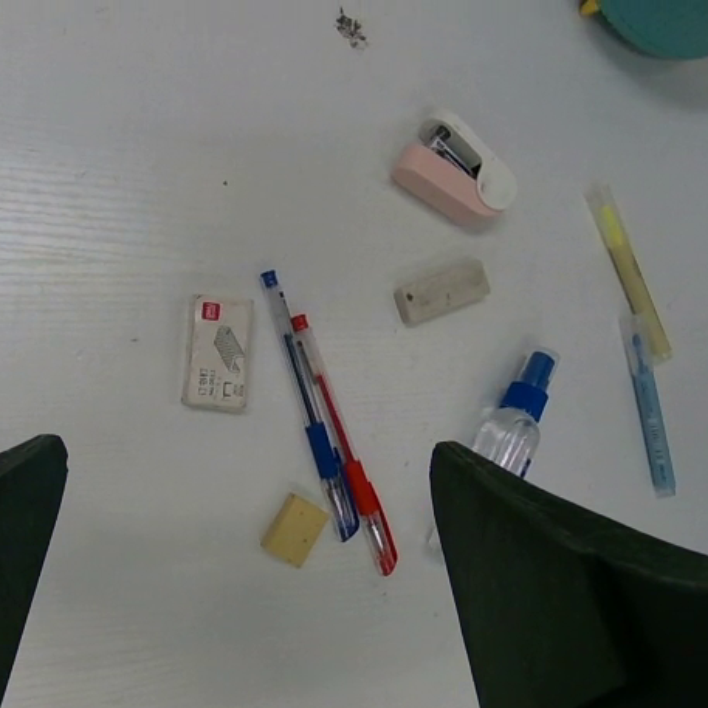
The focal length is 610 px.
What's the length of the vector from the blue pen seen at (326, 457) to the white eraser seen at (216, 383)?
roughly 2.8 in

Do you know how wide the white eraser seen at (216, 383) is?
roughly 1.1 in

I'm wondering whether the tan eraser seen at (292, 535) is less wide than 0.4 in. Answer yes or no.
no

What size is the white eraser seen at (216, 383) along its longest edge?
roughly 2.1 in

